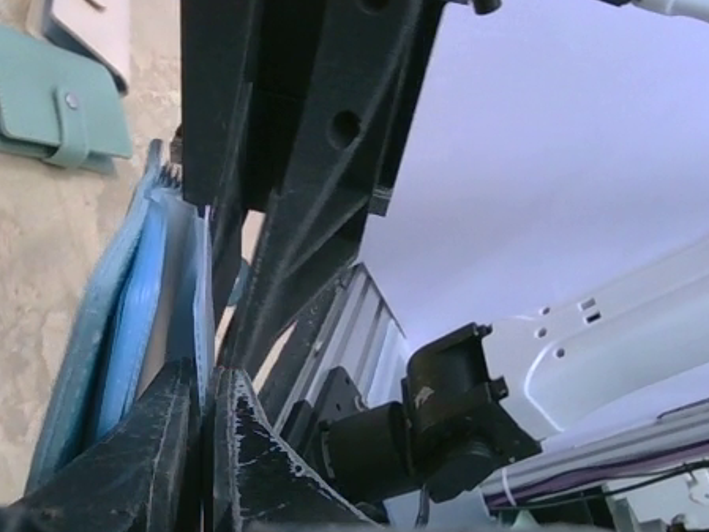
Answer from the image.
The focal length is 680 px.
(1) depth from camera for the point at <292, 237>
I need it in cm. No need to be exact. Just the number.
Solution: 18
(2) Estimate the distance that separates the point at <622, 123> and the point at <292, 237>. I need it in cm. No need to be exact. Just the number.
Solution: 56
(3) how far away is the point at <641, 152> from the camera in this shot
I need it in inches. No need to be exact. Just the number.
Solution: 26
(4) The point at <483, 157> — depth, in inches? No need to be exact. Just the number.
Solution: 27
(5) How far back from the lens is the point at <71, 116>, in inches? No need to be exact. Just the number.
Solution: 14
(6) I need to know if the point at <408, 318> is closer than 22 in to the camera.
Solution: No
